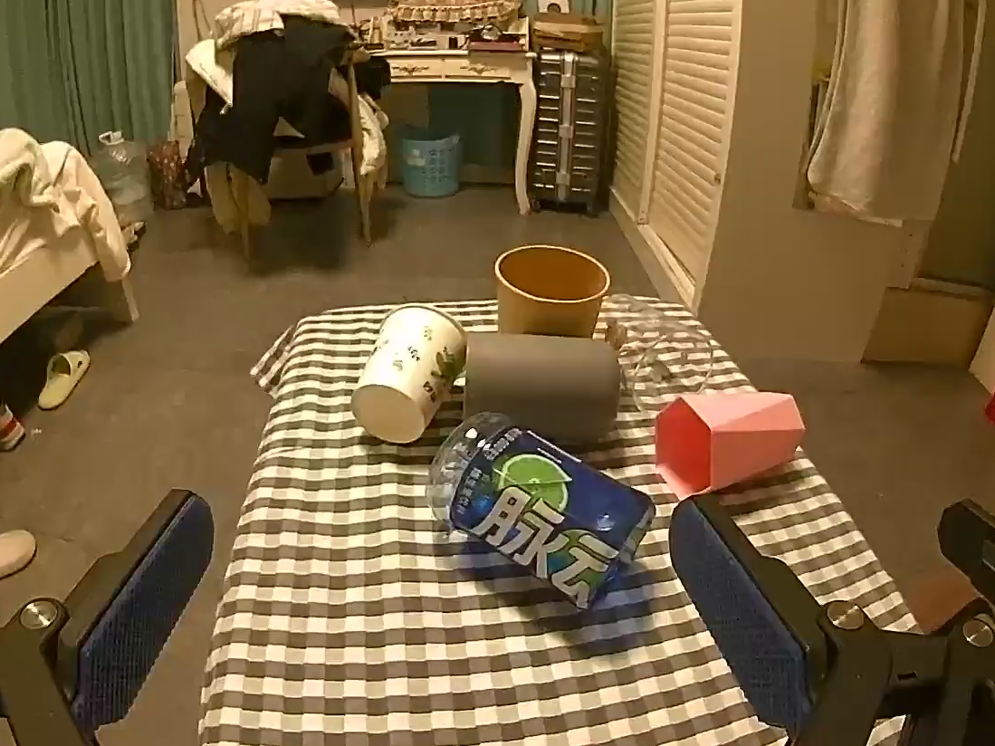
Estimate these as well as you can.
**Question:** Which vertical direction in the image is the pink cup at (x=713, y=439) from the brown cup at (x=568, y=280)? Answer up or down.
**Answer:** Down

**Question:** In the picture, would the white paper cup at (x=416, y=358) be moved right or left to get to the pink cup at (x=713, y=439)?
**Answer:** Right

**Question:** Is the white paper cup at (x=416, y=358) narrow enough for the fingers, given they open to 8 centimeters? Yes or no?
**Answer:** Yes

